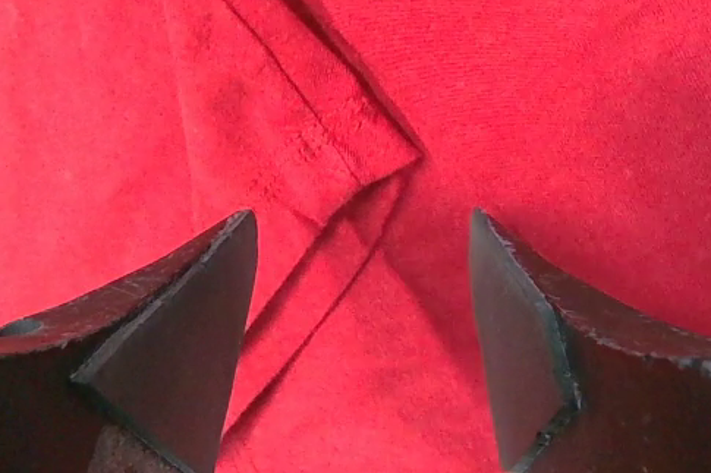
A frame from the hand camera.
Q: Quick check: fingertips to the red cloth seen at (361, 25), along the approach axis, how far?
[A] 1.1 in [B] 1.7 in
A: B
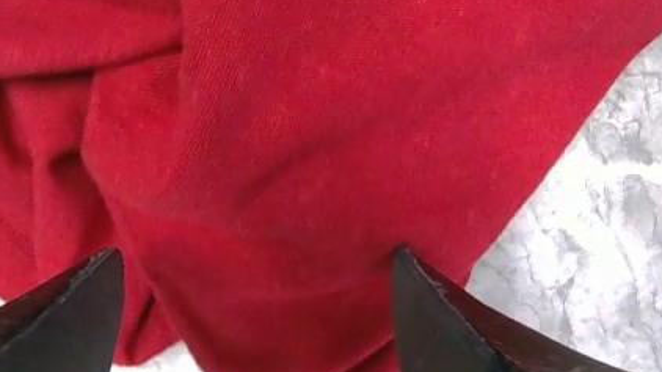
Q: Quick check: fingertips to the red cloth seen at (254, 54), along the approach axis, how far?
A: 0.4 in.
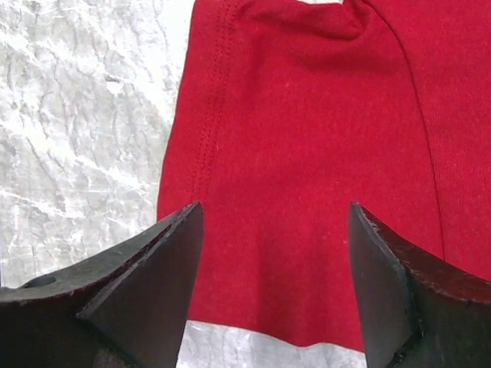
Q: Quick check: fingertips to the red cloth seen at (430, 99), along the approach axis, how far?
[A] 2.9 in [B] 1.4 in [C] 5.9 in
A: A
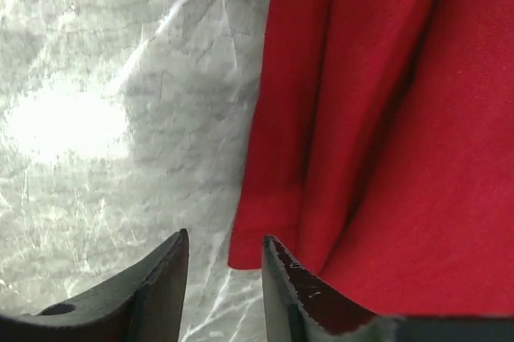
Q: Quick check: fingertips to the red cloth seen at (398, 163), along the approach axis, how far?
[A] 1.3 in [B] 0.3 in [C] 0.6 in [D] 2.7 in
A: A
